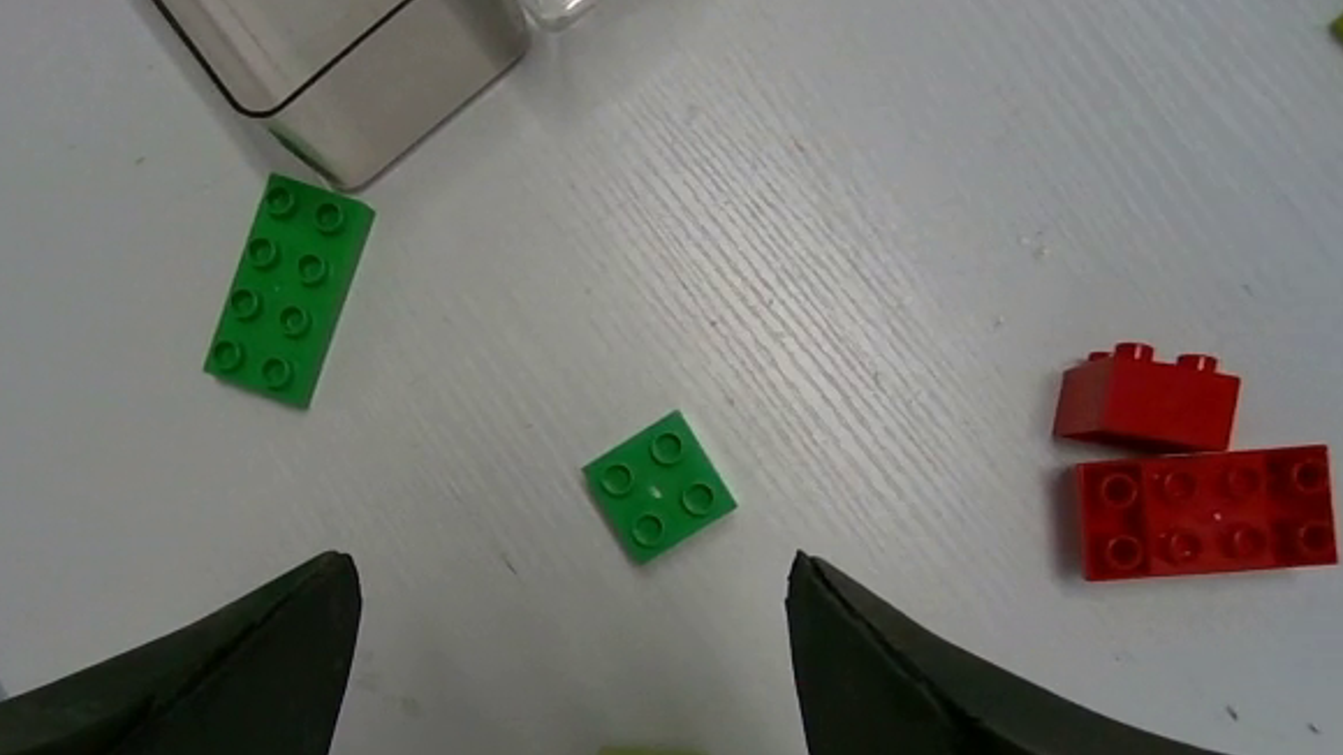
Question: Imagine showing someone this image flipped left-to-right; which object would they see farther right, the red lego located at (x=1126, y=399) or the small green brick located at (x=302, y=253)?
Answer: the small green brick

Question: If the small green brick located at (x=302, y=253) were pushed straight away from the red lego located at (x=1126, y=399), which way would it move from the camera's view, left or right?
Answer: left

